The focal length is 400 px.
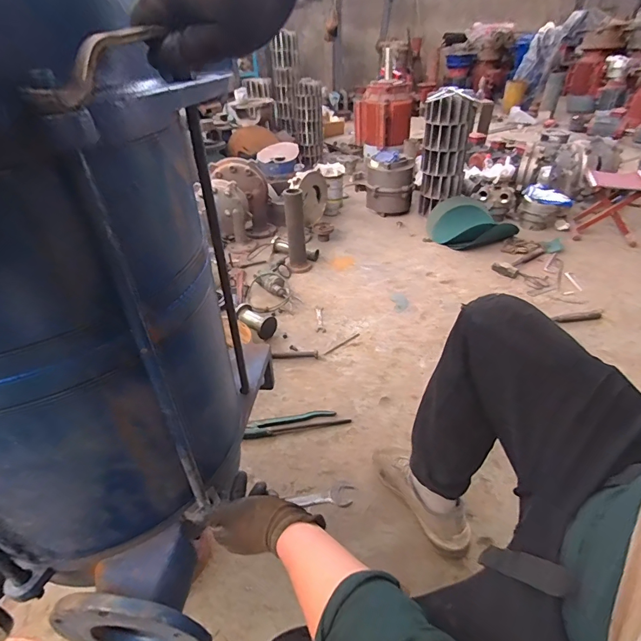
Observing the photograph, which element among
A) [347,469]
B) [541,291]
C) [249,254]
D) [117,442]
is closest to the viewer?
[117,442]

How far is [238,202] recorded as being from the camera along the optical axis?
1907 millimetres

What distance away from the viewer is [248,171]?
1964mm

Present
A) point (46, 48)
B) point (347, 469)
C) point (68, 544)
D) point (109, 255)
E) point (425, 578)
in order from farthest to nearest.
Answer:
point (347, 469) → point (425, 578) → point (68, 544) → point (109, 255) → point (46, 48)

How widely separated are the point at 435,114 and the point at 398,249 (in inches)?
27.13

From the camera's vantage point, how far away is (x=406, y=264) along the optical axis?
1.852m

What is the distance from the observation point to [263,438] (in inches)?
43.19

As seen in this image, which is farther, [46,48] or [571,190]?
[571,190]

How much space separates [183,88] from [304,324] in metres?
1.148

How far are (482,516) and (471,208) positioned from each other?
1.636m

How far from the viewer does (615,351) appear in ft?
4.463

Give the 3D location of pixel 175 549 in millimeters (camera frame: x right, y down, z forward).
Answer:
(-196, 309, 533)

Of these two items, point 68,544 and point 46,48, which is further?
point 68,544

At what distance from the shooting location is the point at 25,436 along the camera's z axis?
372mm

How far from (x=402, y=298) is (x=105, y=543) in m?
1.345

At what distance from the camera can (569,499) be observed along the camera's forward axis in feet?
1.648

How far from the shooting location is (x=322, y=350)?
4.572 feet

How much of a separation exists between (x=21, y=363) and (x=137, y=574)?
0.332 meters

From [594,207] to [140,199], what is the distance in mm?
2342

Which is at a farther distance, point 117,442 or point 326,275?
point 326,275

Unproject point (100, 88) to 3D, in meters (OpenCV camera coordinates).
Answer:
(-0.172, -0.181, 0.309)

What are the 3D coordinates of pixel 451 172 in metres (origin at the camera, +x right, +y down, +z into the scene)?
(0.682, -0.775, 2.064)

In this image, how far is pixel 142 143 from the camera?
35.3 cm
